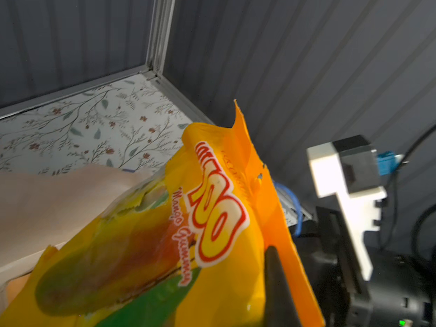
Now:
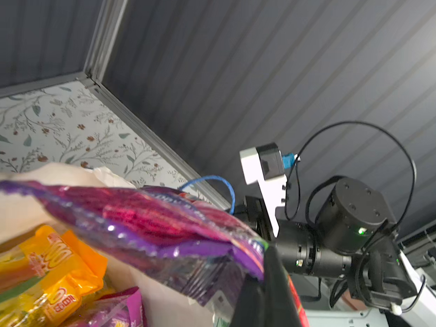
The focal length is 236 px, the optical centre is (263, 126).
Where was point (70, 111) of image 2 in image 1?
[134, 103]
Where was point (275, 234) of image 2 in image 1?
[366, 277]
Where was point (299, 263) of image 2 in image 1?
[405, 323]
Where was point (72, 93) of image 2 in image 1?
[135, 86]
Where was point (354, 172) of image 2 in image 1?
out of view
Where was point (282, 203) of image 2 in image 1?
[375, 226]
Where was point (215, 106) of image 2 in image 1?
[272, 90]
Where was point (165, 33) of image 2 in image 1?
[216, 14]
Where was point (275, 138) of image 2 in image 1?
[344, 125]
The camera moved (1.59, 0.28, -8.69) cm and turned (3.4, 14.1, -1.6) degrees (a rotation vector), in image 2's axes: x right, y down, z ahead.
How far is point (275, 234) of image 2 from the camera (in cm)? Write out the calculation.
Match in image 1: (366, 277)
Lens distortion: small, but non-square pixels can throw off triangulation
Depth: about 26.1 cm
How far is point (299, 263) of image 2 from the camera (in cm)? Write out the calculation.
Match in image 1: (405, 323)
Lens distortion: small, but non-square pixels can throw off triangulation
Depth: about 27.3 cm
